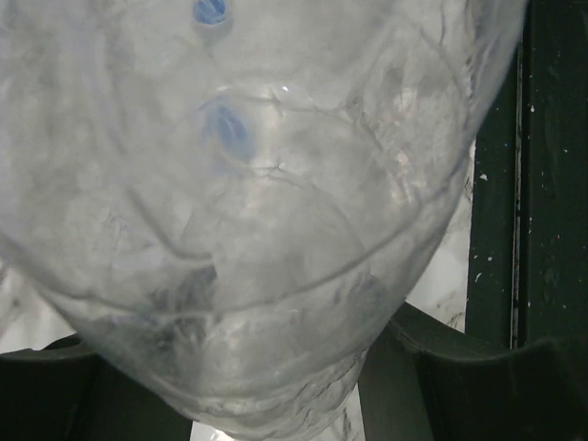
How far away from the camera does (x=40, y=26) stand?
276 mm

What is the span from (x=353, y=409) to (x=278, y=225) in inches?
4.73

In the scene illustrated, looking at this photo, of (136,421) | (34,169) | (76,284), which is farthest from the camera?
(34,169)

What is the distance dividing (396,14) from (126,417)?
29.1 cm

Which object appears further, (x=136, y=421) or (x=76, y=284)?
(x=76, y=284)

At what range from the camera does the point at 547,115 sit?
265mm

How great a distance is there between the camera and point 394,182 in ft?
0.756

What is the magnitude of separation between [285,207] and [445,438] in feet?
0.587

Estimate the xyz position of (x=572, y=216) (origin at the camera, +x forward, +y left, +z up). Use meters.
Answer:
(0.248, -0.187, 0.003)

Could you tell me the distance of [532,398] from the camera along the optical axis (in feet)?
0.123

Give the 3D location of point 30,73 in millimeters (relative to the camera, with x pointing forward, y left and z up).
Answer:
(268, 190, 105)

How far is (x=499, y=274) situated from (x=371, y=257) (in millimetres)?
93

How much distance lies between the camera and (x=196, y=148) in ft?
0.805

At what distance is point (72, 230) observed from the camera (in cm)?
23.7

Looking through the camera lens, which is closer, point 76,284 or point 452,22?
point 76,284

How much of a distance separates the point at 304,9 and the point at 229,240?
0.589 ft

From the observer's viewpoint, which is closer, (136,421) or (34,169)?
(136,421)

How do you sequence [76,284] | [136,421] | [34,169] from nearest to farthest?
[136,421] < [76,284] < [34,169]

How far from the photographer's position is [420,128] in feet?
0.805

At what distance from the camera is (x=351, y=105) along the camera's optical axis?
24.9 cm

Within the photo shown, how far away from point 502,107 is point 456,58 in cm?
4.9

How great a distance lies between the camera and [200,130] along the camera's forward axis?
249 mm

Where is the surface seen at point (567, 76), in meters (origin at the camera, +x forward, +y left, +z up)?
(0.270, -0.199, 0.105)
